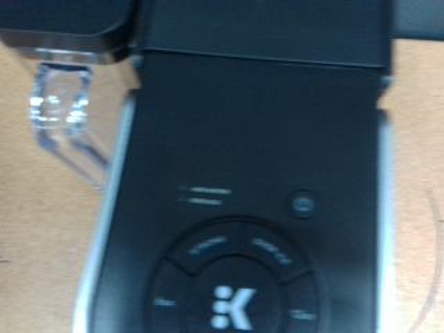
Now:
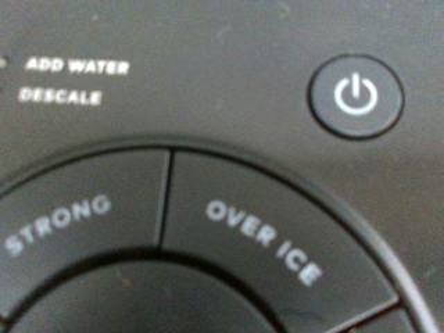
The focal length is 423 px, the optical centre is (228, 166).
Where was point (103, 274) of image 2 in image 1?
[223, 259]
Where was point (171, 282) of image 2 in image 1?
[243, 262]
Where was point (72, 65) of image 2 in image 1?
[209, 190]
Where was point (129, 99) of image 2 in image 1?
[228, 203]
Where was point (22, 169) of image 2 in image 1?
[195, 226]
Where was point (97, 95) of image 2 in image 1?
[217, 201]
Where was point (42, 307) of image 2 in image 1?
[205, 269]
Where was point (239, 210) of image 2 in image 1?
[263, 241]
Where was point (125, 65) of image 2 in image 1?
[226, 191]
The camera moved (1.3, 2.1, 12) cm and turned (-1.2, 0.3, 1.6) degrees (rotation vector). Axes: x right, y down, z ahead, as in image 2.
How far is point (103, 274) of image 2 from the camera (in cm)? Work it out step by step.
Match in image 1: (223, 259)
Lens distortion: small
Corrected for the turn = (223, 259) rotated by (1.2, -0.3, -1.6) degrees = (223, 250)
Disparity in x = 223 - 103 = 120 px
Pixels from centre = 223 - 228 = -5 px
Depth = (focal length × move right - pixels from centre × move ahead) / disparity = (423 × 1.3 - (-5) × 12) / 120 = (549.9 - (-60)) / 120 = 609.9 / 120 = 5.1 cm
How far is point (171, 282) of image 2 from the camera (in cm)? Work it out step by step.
Match in image 1: (243, 262)
Lens distortion: small
Corrected for the turn = (243, 262) rotated by (1.2, -0.3, -1.6) degrees = (243, 252)
Disparity in x = 243 - 171 = 72 px
Pixels from centre = 243 - 228 = 15 px
Depth = (focal length × move right - pixels from centre × move ahead) / disparity = (423 × 1.3 - 15 × 12) / 72 = (549.9 - 180) / 72 = 369.9 / 72 = 5.1 cm
